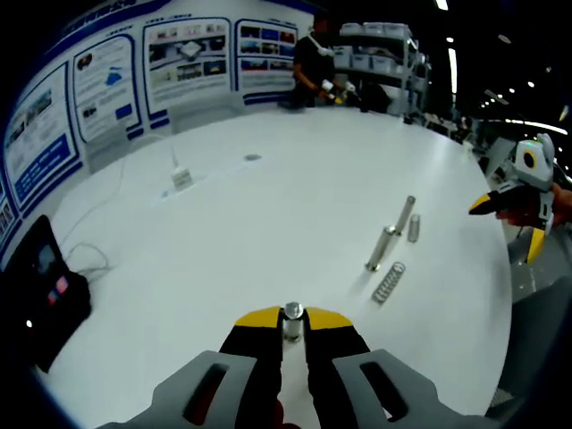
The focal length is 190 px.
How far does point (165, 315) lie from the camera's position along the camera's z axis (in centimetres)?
14.2

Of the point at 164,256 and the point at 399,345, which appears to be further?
the point at 164,256

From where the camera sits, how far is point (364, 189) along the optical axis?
1.038 feet

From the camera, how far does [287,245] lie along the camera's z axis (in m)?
0.220

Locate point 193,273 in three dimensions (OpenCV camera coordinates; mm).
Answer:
(-106, 60, 185)

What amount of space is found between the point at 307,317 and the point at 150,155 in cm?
72.3

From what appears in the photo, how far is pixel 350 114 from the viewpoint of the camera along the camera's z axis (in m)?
1.045

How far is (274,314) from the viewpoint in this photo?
0.309 feet

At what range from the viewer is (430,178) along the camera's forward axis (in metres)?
0.379

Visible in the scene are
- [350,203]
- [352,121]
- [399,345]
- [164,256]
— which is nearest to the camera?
[399,345]

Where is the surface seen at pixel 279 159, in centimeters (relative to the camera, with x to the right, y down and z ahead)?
(-2.2, -13.3, 41.0)

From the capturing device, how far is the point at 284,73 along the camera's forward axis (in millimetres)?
1988

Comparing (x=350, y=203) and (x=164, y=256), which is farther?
(x=350, y=203)

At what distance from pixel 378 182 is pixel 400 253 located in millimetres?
179

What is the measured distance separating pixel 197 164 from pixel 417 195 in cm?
48.9

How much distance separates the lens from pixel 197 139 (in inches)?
23.01

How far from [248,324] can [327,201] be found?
0.767 ft

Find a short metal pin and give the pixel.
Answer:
[293, 329]
